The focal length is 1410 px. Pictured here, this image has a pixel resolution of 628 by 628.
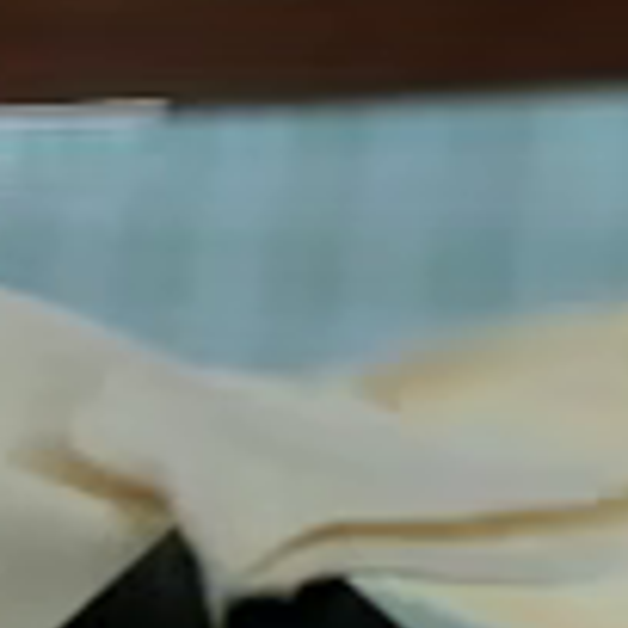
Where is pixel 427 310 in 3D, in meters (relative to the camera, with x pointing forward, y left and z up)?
(0.604, -0.048, 0.001)

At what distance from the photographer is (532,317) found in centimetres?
58.5

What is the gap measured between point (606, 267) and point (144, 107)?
24.6cm

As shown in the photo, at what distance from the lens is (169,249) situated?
2.147 ft

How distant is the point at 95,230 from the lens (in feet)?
2.20

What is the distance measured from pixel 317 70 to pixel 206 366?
15.1 cm

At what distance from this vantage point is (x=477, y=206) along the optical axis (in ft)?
1.99

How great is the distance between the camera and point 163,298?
649 mm

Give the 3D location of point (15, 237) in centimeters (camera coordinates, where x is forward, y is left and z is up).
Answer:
(68.7, 14.7, 3.8)

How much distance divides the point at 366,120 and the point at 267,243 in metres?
0.07

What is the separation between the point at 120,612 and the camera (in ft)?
0.52

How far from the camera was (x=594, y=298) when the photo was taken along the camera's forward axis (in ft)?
1.90

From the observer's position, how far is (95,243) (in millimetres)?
669

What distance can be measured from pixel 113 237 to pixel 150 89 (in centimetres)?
8.3

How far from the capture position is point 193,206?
2.149 feet

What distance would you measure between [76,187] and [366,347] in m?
0.17

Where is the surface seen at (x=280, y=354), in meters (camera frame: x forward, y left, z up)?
(0.621, 0.015, -0.018)
